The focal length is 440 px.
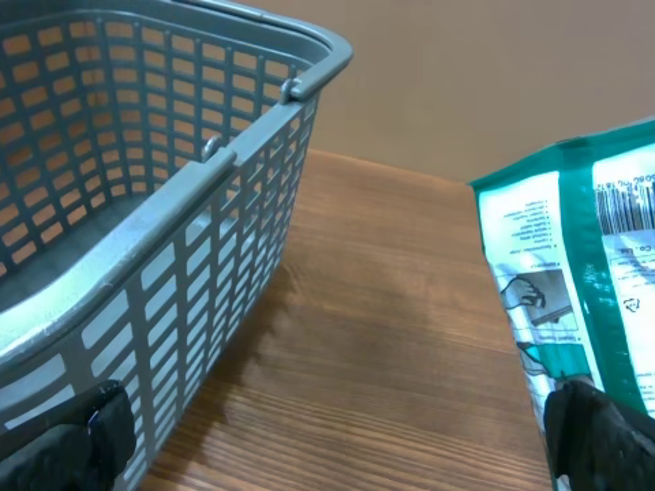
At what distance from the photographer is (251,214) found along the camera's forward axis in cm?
32.7

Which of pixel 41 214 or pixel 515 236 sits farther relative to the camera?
pixel 41 214

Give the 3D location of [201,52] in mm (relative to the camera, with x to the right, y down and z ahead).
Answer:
(-129, -198, 458)

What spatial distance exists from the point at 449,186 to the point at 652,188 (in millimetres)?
561

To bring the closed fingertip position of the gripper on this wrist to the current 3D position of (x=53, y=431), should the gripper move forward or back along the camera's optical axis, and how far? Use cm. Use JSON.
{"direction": "back", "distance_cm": 2.1}

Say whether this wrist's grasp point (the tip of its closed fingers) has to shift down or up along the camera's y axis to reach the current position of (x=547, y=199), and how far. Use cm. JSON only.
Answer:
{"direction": "up", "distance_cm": 6.1}

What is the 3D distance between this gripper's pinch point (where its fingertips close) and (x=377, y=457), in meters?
0.344

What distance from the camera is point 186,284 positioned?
0.844 feet

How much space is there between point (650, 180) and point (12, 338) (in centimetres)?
28.3

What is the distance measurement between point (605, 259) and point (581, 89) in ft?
1.806

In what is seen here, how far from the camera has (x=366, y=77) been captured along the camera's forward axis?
28.26 inches

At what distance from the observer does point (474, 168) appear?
2.568 feet

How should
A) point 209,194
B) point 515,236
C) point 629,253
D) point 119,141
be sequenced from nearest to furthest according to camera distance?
point 209,194, point 629,253, point 515,236, point 119,141

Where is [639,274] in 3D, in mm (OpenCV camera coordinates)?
(172, 16, 235)

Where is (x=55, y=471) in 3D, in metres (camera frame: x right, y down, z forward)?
(-0.045, 0.037, 0.074)

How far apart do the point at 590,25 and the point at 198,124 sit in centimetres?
56.1

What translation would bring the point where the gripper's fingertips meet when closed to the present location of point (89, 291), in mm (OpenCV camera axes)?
(-80, -19, 51)

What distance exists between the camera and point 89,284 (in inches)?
5.79

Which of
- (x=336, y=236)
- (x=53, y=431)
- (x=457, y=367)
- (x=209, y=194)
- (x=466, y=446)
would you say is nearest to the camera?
(x=53, y=431)

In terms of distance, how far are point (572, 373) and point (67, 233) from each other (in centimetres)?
51.1

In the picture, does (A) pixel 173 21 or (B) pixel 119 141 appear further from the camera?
(B) pixel 119 141

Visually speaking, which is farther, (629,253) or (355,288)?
(355,288)

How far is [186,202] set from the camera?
0.187 metres

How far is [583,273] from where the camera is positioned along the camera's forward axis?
24.5 cm

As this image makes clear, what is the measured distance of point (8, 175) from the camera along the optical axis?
418 mm

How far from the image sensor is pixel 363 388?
1.479ft

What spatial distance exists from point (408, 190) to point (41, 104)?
1.715ft
